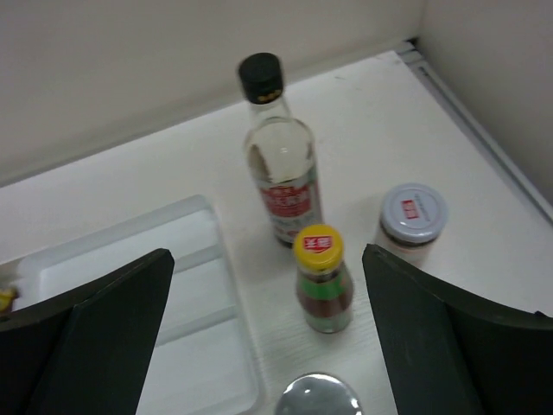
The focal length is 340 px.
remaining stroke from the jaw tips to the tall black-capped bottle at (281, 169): 13.5cm
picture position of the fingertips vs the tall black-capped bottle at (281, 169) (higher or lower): lower
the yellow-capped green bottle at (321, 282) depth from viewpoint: 23.8cm
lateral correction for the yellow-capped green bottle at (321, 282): right
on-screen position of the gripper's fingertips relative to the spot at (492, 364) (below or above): above
